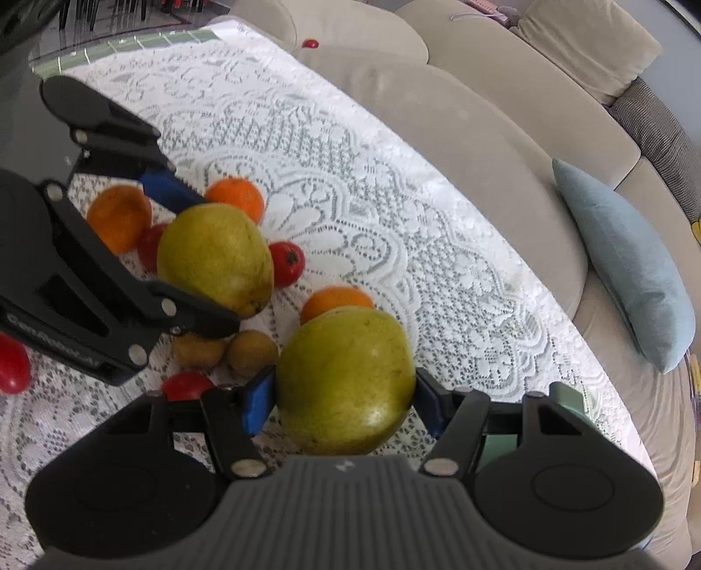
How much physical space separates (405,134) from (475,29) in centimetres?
84.8

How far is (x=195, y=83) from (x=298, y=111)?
14.3 centimetres

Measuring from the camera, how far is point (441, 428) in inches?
3.62

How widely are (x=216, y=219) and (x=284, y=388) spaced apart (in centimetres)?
8.6

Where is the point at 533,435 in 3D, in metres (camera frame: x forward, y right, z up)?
(0.061, 0.043, -0.032)

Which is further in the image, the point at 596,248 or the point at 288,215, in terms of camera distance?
the point at 596,248

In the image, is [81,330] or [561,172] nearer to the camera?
[81,330]

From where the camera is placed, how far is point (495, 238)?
0.36 m

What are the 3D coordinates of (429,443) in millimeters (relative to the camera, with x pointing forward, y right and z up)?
(199, 56, -98)

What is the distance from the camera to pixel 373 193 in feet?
1.03

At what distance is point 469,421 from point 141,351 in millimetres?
99

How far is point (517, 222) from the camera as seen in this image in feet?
1.39

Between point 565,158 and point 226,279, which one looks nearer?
point 226,279

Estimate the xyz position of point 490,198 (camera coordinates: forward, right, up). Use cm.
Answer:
(42.5, 20.8, 13.8)

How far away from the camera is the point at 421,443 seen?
197 mm

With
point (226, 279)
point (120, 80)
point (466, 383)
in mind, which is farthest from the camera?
point (120, 80)

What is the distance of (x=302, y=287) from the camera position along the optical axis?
0.23 meters

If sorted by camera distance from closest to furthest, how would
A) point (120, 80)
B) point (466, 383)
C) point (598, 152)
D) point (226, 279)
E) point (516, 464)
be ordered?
point (516, 464), point (226, 279), point (466, 383), point (120, 80), point (598, 152)

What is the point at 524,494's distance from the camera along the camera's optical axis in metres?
0.04

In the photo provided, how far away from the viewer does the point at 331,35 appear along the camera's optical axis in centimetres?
60.7

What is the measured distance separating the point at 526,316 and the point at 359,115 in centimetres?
33.1

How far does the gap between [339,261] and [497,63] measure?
3.425ft

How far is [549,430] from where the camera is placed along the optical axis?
0.227ft
